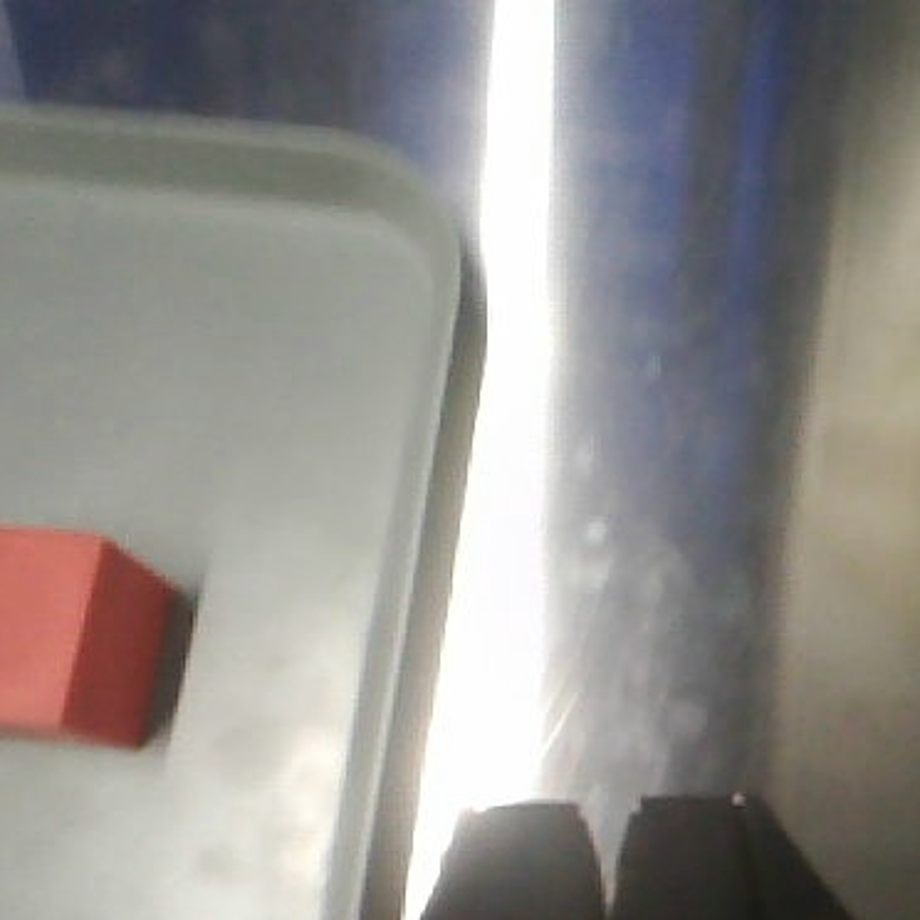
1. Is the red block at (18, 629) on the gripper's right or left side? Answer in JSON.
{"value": "left"}
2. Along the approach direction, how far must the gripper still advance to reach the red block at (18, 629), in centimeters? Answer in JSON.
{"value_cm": 8.6}
